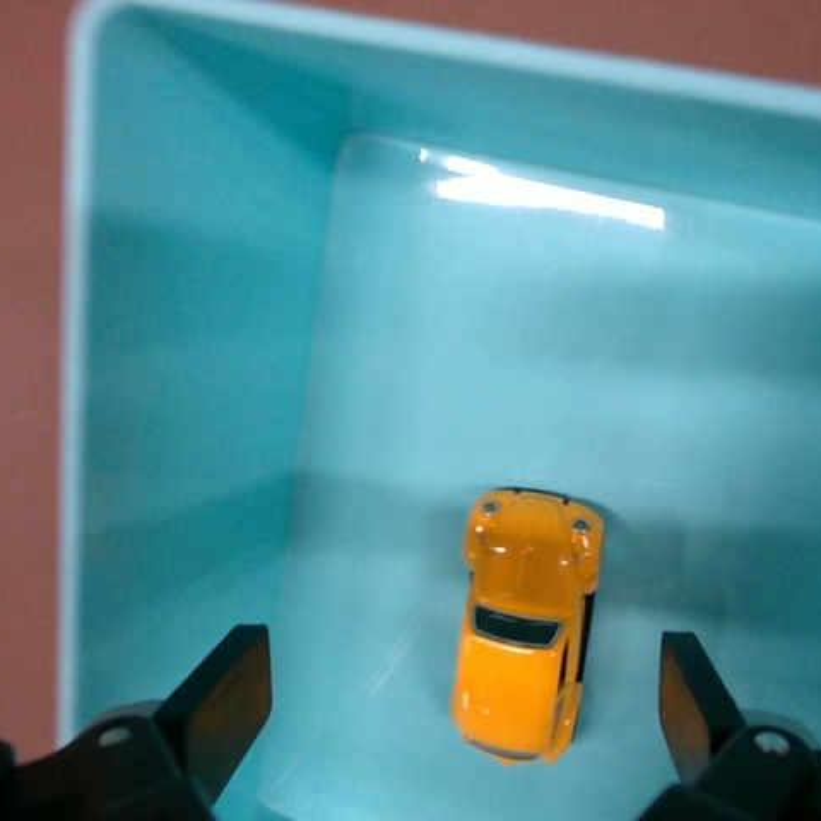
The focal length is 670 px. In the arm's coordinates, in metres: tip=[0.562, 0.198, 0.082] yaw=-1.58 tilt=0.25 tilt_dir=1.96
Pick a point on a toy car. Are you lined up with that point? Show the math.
Toy car: pixel (525, 647)
Spot straight below the gripper: (516, 575)
Gap right in the picture ≈ 0.005 m
Gap up in the picture ≈ -0.021 m
Picture right, in the arm's axes = (cos(yaw), sin(yaw)) = (cos(-1.58), sin(-1.58)) = (-0.009, -1.000)
Picture up, in the arm's axes = (-sin(yaw), cos(yaw)) = (1.000, -0.009)
Move = gap right × picture right + gap up × picture up = 0.005 × (-0.009, -1.000) + (-0.021) × (1.000, -0.009) = (-0.021, -0.005) m
New position = tip + move = (0.562, 0.198) + (-0.021, -0.005) = (0.541, 0.193) m
Length of the move = √((-0.021)² + (-0.005)²) = 0.022 m
Lined up (within 0.02 m)? 0.022 ≥ 0.02, so no
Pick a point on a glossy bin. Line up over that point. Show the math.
Glossy bin: pixel (195, 342)
Spot straight below the gripper: (516, 575)
Gap right in the picture ≈ -0.087 m
Gap up in the picture ≈ 0.079 m
Picture right, in the arm's axes = (cos(yaw), sin(yaw)) = (cos(-1.58), sin(-1.58)) = (-0.009, -1.000)
Picture up, in the arm's axes = (-sin(yaw), cos(yaw)) = (1.000, -0.009)
Move = gap right × picture right + gap up × picture up = -0.087 × (-0.009, -1.000) + 0.079 × (1.000, -0.009) = (0.080, 0.086) m
New position = tip + move = (0.562, 0.198) + (0.080, 0.086) = (0.642, 0.284) m
Length of the move = √(0.080² + 0.086²) = 0.117 m
Already lined up (within 0.02 m)? 0.117 ≥ 0.02, so no
